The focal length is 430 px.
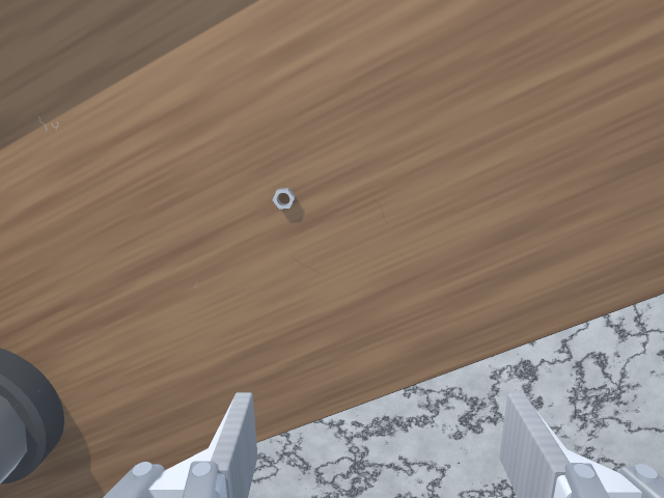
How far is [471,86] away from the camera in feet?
0.663

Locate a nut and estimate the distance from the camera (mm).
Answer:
(281, 204), 220 mm

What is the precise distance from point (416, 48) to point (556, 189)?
3.80 inches

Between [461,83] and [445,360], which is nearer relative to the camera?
[461,83]

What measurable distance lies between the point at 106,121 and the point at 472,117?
0.590 ft

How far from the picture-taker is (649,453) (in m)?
1.126

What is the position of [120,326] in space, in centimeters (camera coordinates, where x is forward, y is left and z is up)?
(25.2, 12.3, -4.5)

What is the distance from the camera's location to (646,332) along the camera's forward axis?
3.361 feet

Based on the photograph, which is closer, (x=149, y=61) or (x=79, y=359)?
(x=149, y=61)

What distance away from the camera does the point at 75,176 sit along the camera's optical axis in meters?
0.226

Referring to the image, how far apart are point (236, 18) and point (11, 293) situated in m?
0.198

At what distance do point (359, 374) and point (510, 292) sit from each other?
0.096 m

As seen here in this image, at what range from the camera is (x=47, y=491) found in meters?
0.294

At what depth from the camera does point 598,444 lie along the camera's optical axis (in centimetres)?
112.7

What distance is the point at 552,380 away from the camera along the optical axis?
3.534 ft

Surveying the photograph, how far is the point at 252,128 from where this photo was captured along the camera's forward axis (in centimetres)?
21.3

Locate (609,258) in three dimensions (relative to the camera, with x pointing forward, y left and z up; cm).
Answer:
(22.3, -14.3, -0.5)

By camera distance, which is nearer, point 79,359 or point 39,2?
point 39,2
